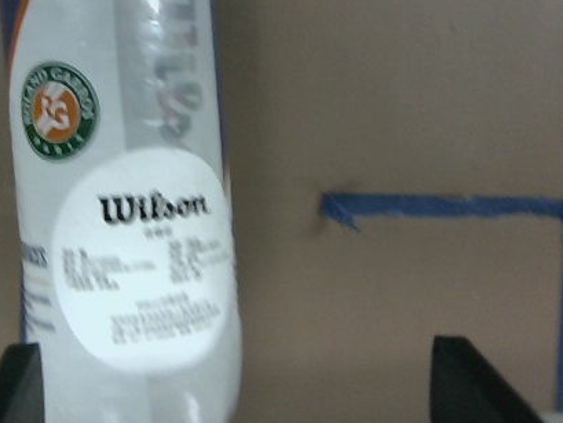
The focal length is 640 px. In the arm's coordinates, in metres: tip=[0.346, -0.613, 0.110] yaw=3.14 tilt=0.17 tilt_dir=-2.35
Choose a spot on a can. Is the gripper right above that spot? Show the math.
Can: at (131, 316)
Going straight down, the gripper lands at: (208, 314)
Offset right in the picture ≈ -0.025 m
Offset up in the picture ≈ 0.002 m
Picture right, in the arm's axes = (cos(yaw), sin(yaw)) = (cos(3.14), sin(3.14)) = (-1.000, 0.002)
Picture up, in the arm's axes = (-sin(yaw), cos(yaw)) = (-0.002, -1.000)
Move = offset right × picture right + offset up × picture up = -0.025 × (-1.000, 0.002) + 0.002 × (-0.002, -1.000) = (0.025, -0.002) m
Target = tip + move = (0.346, -0.613) + (0.025, -0.002) = (0.371, -0.615) m
Length of the move = √(0.025² + (-0.002)²) = 0.025 m
Lined up (within 0.02 m)? 0.025 ≥ 0.02, so no
